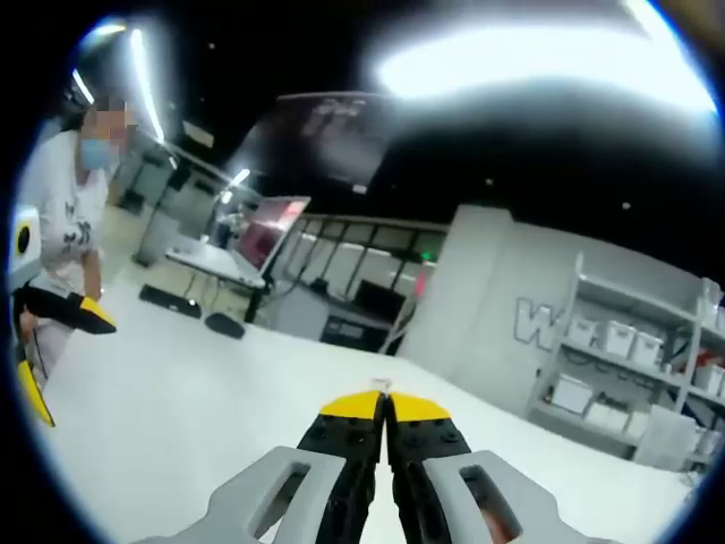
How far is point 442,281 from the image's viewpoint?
9.407 feet

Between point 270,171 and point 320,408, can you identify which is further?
point 270,171

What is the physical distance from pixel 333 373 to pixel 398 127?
0.653 m

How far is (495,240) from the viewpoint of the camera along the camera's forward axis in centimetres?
262.1

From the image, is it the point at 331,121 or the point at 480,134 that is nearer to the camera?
the point at 331,121

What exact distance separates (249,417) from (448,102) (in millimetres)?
2540

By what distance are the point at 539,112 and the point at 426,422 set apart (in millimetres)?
2348

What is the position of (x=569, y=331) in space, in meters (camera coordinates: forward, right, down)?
(1.542, 1.660, 0.433)

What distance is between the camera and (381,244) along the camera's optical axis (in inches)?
174.09

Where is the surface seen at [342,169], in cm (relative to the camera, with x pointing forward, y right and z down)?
(54.3, -8.3, -27.6)

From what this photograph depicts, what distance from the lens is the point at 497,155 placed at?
6.720 feet

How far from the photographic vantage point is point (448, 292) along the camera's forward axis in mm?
2783

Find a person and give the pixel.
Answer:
(64, 215)

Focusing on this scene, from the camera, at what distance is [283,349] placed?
1.861 ft

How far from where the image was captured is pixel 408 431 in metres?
0.072

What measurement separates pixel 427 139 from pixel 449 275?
65.23 inches

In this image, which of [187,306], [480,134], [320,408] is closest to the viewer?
[320,408]

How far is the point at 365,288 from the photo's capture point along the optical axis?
11.811 ft
